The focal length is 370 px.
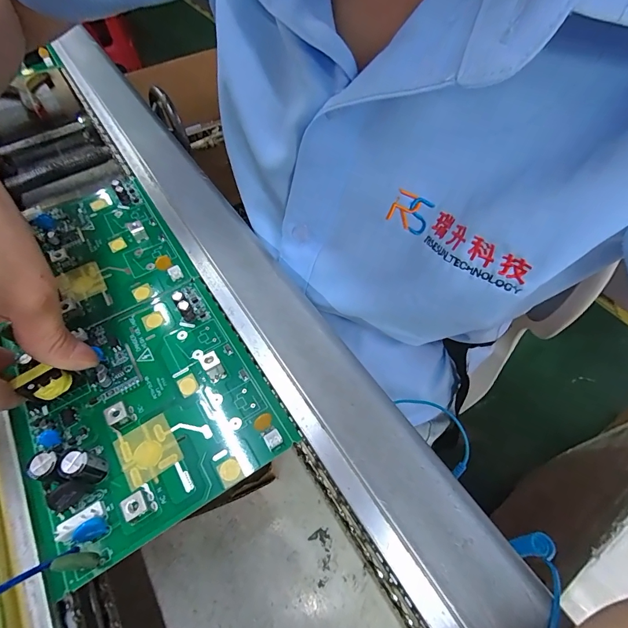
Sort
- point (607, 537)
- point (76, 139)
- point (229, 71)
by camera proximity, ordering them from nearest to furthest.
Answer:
point (229, 71)
point (607, 537)
point (76, 139)

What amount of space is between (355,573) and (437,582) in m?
0.12

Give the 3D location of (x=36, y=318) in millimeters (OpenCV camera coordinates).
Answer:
(-123, 2, 158)

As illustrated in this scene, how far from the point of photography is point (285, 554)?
0.796 ft

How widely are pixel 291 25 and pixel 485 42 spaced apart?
0.09 m

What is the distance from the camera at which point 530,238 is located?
140 mm

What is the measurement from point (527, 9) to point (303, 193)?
124 millimetres

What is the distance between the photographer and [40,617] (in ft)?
0.46

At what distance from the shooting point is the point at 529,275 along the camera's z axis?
0.486 feet

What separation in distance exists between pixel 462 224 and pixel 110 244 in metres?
0.24

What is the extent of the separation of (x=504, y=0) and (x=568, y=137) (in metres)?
0.05

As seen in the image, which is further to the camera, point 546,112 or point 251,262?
point 251,262

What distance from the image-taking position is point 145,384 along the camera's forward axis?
0.666 ft

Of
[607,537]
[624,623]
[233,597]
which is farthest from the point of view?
[607,537]

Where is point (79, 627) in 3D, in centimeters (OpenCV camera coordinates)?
(-9.8, 13.1, 14.6)

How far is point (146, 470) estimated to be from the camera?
177 millimetres

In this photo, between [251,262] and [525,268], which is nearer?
[525,268]

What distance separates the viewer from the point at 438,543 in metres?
0.15

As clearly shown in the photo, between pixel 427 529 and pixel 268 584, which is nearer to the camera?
pixel 427 529

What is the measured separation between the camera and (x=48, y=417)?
19.2 centimetres

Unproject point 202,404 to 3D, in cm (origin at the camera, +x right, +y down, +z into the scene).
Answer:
(-6.1, 5.0, 19.7)

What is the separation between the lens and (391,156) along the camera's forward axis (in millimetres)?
185

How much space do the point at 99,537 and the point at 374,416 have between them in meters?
0.14
